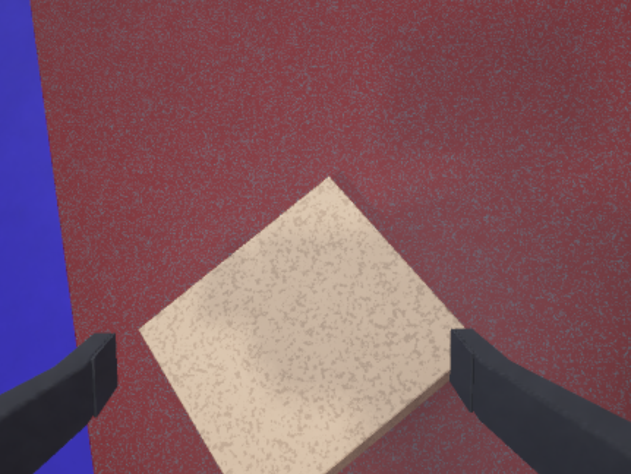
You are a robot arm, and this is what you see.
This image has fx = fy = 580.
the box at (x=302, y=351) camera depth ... 312 mm.
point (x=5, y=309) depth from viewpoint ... 1369 mm.
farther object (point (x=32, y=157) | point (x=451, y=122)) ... Point (x=32, y=157).
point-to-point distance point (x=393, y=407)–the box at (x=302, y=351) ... 53 mm.
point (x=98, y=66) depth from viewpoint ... 485 mm.
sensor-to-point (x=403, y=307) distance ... 308 mm.
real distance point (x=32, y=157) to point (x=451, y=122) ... 1379 mm.
